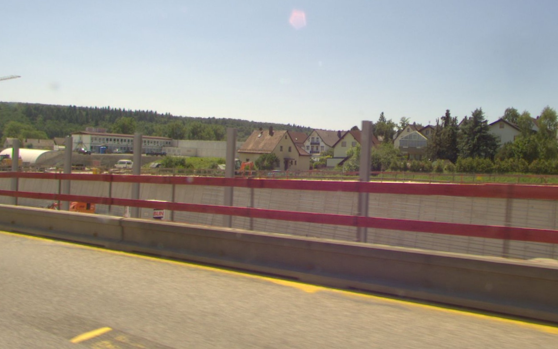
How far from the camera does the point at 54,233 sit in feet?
29.1

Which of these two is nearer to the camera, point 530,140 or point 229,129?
point 229,129

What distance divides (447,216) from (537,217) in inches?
232

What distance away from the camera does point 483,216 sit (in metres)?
29.4

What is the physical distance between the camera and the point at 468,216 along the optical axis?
3001 centimetres

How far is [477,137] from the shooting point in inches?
2631

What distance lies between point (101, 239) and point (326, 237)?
29.9 metres

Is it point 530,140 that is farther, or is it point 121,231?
point 530,140

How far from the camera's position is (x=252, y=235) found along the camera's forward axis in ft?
137

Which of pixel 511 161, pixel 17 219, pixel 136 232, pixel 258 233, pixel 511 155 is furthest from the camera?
pixel 511 155

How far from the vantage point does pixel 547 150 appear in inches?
2380

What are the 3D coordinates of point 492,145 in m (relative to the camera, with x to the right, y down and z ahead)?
(34.48, -4.51, 67.26)

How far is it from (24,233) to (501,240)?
27805 mm

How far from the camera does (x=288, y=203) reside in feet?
131

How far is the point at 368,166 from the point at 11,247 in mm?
7916

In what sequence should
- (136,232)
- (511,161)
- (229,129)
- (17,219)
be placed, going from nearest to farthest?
(136,232) → (17,219) → (229,129) → (511,161)

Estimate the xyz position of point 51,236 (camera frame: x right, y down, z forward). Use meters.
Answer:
(-4.36, 1.13, 9.09)

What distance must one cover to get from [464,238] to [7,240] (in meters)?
28.0

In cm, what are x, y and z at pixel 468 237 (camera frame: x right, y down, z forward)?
(1332, 425, 2977)

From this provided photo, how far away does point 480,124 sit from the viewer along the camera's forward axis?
67.3m

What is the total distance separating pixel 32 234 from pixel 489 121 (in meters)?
71.5

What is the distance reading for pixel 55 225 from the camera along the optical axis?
29.7 ft

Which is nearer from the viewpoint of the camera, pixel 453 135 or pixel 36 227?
pixel 36 227
